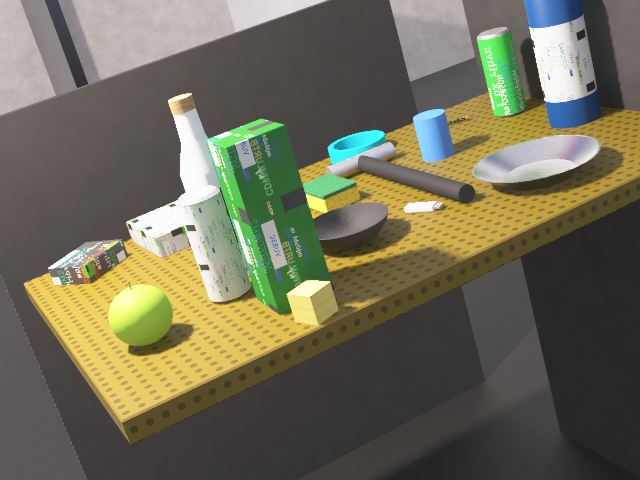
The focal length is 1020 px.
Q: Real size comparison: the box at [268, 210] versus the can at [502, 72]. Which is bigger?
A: The box
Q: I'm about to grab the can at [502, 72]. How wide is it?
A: ~0.05 meters
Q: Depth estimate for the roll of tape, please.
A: ~1.67 meters
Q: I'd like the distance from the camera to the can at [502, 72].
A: ~1.58 meters
